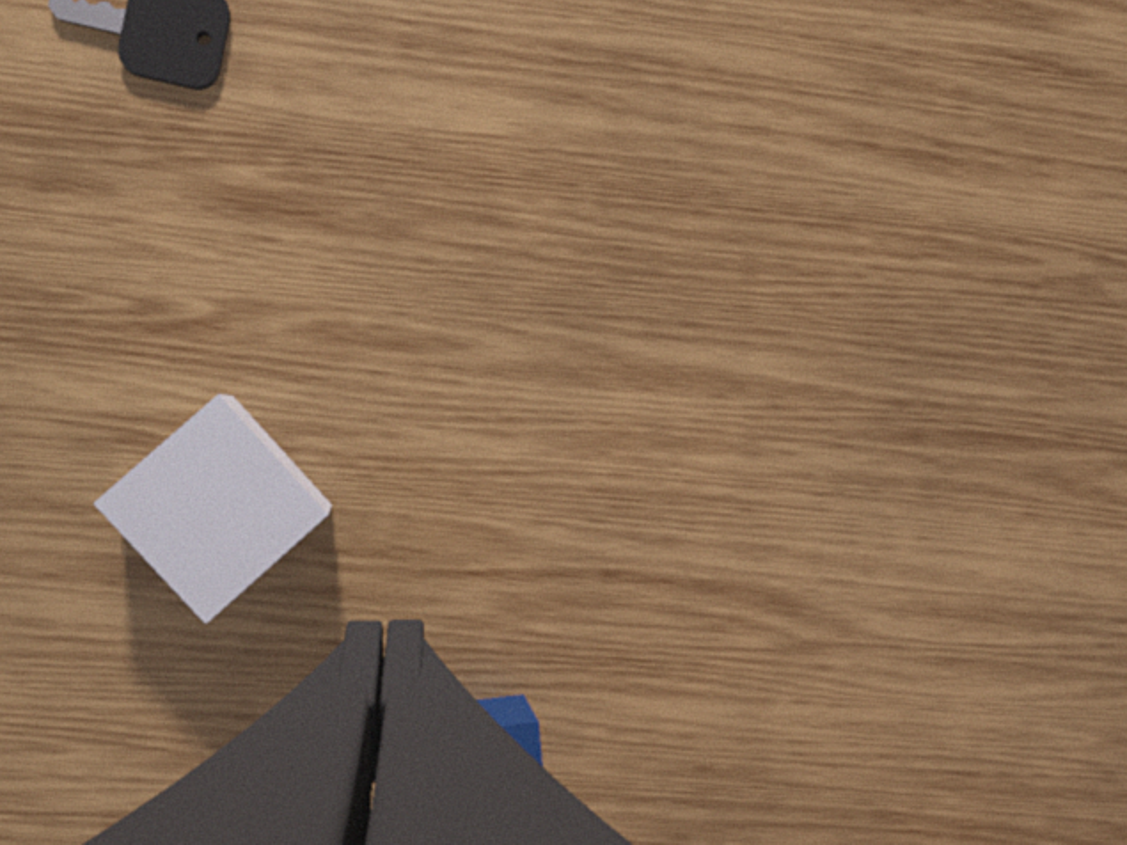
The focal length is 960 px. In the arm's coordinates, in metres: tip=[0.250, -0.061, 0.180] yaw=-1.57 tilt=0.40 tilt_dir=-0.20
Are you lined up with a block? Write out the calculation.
Block: at (213, 506)
Spot straight below the gripper: (378, 545)
Offset right in the image ~ -0.041 m
Offset up in the image ~ 0.014 m
Image right, in the arm's axes = (cos(yaw), sin(yaw)) = (cos(-1.57), sin(-1.57)) = (0.001, -1.000)
Image up, in the arm's axes = (-sin(yaw), cos(yaw)) = (1.000, 0.001)
Move = offset right * image right + offset up * image up = -0.041 * (0.001, -1.000) + 0.014 * (1.000, 0.001) = (0.014, 0.041) m
Goal = tip + move = (0.250, -0.061) + (0.014, 0.041) = (0.264, -0.020) m
Length of the move = sqrt(0.014**2 + 0.041**2) = 0.043 m
Lined up (within 0.02 m)? 0.043 >= 0.02, so no
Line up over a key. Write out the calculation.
Key: at (160, 34)
Spot straight below the gripper: (378, 545)
Offset right in the image ~ -0.058 m
Offset up in the image ~ 0.143 m
Image right, in the arm's axes = (cos(yaw), sin(yaw)) = (cos(-1.57), sin(-1.57)) = (0.001, -1.000)
Image up, in the arm's axes = (-sin(yaw), cos(yaw)) = (1.000, 0.001)
Move = offset right * image right + offset up * image up = -0.058 * (0.001, -1.000) + 0.143 * (1.000, 0.001) = (0.143, 0.058) m
Goal = tip + move = (0.250, -0.061) + (0.143, 0.058) = (0.393, -0.003) m
Length of the move = sqrt(0.143**2 + 0.058**2) = 0.154 m
Already lined up (within 0.02 m)? 0.154 >= 0.02, so no
